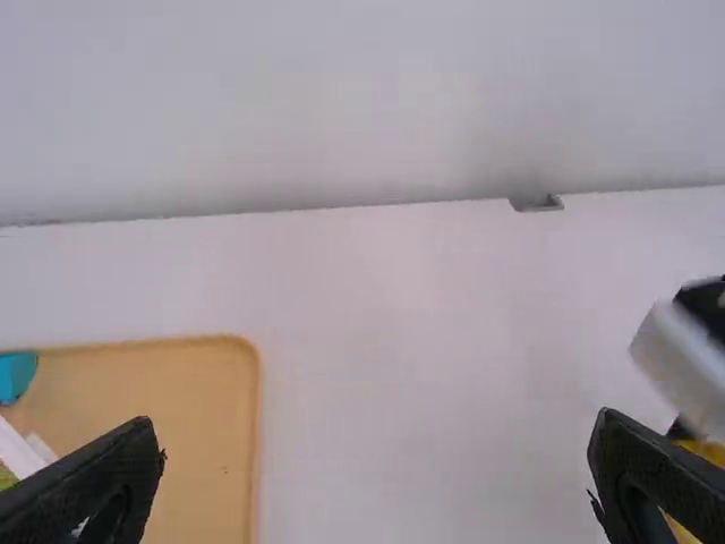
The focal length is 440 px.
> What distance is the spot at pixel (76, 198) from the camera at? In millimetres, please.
489 millimetres
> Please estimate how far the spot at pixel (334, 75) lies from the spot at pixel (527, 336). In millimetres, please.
317 millimetres
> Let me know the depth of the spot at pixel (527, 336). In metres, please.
0.409 metres
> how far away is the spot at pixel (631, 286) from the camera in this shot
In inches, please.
18.2 inches
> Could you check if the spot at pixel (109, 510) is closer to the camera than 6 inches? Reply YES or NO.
YES
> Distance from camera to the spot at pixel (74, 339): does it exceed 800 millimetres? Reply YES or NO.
NO
